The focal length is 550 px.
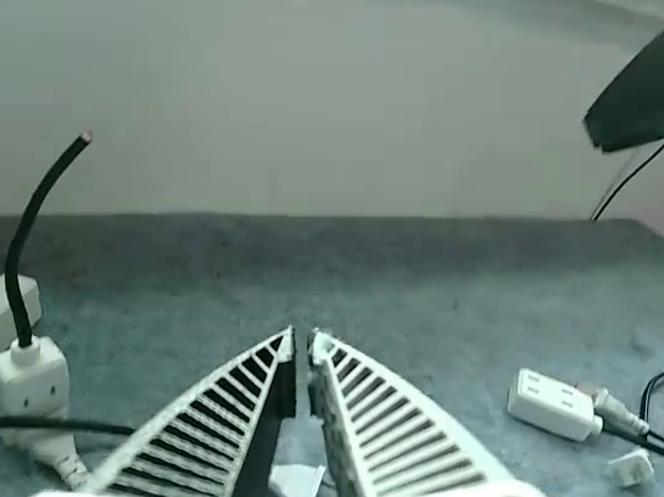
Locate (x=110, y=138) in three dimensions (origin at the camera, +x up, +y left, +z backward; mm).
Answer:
(82, 165, -411)

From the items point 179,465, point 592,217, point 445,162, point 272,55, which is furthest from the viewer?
point 592,217

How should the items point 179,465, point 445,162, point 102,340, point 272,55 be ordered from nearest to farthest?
1. point 179,465
2. point 102,340
3. point 272,55
4. point 445,162

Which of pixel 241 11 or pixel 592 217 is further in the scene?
pixel 592 217

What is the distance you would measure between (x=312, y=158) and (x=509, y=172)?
233 mm

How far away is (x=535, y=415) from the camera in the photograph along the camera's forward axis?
0.353m

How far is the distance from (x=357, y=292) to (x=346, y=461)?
1.149 ft

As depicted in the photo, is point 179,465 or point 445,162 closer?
point 179,465

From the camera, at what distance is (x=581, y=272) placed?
0.569 meters

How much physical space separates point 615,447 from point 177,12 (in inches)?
16.22

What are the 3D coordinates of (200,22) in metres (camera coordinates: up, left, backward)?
(0.159, 0.093, -0.392)

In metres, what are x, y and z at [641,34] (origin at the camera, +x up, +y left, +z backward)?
(0.211, -0.306, -0.553)

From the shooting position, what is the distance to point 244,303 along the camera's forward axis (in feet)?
1.319

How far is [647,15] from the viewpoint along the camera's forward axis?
53.1 cm

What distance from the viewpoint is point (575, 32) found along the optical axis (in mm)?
523

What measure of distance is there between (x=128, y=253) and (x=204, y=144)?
0.344 ft

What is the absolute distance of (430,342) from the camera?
410 mm

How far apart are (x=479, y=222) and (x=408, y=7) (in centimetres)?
25.2

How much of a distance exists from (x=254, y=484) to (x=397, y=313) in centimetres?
34.0

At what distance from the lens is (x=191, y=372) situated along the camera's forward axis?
1.101 ft

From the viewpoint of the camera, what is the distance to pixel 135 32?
0.378 m

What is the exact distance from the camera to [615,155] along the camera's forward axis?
654mm

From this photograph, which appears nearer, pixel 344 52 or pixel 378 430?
pixel 378 430
